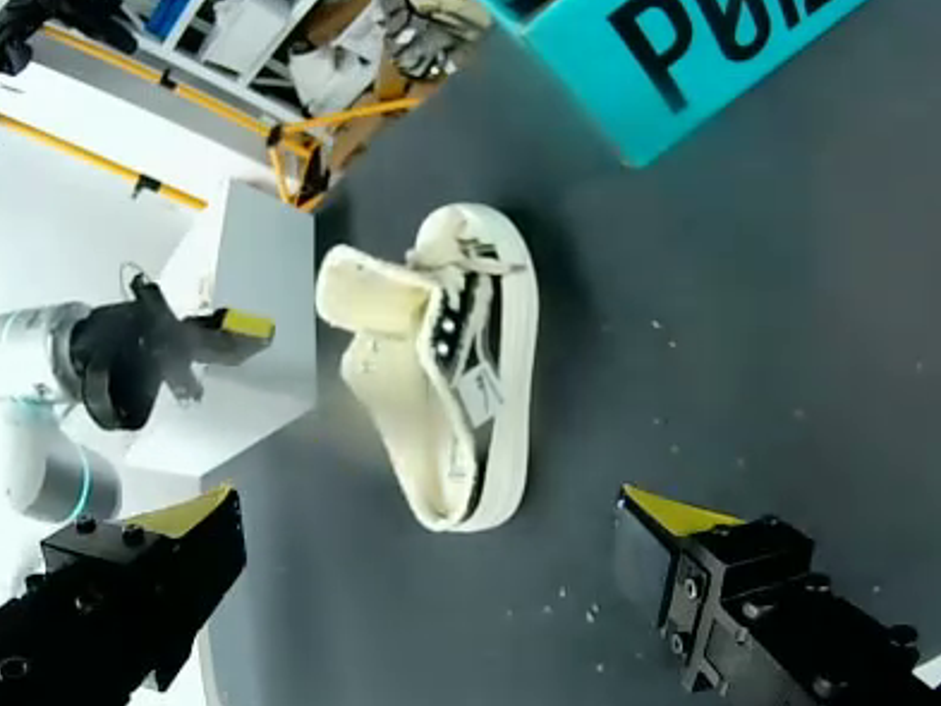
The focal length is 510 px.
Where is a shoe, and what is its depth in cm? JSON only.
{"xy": [436, 364], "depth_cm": 32.1}
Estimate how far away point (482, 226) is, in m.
0.381
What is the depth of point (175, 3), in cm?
170.4
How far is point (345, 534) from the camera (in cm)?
46.2
